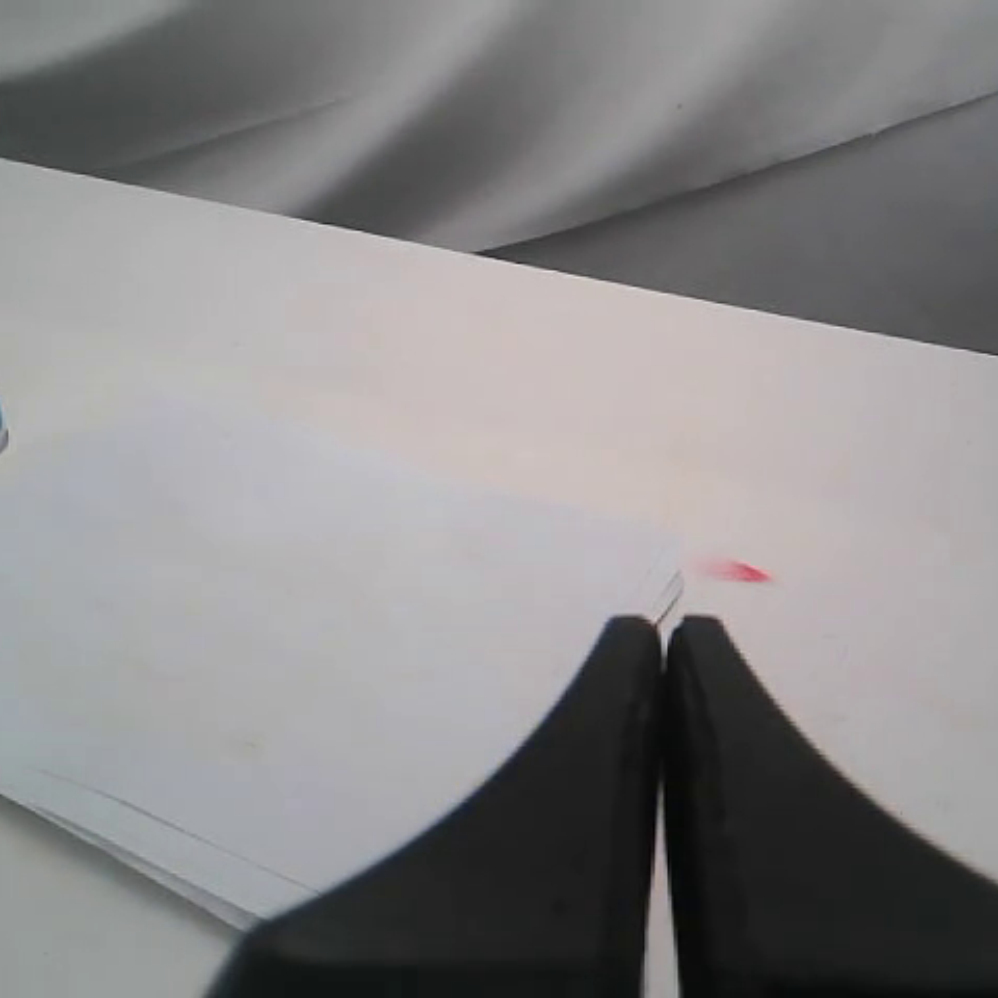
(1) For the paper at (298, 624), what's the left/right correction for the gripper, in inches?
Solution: Around 5.8 in to the left.
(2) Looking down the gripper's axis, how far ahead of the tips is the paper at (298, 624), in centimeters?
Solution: I'd say 28.3 cm.
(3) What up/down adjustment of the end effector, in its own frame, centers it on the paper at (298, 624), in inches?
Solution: The gripper should go 5.7 in down.
